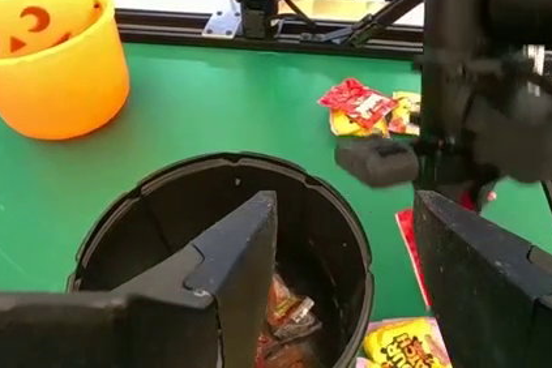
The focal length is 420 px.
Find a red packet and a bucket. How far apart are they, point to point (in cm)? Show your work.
Red packet: at (364, 105), depth ≈ 51.0 cm
Bucket: at (29, 39), depth ≈ 53.2 cm
Difference across the image ≈ 43.0 cm
Depth difference = 53.2 - 51.0 = 2.2 cm
Straight-line distance = sqrt(difference across the image^2 + depth difference^2) = sqrt(43.0^2 + 2.2^2) = 43.1 cm
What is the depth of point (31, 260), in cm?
39.4
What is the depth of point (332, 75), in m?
0.587
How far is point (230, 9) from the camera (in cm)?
68.4
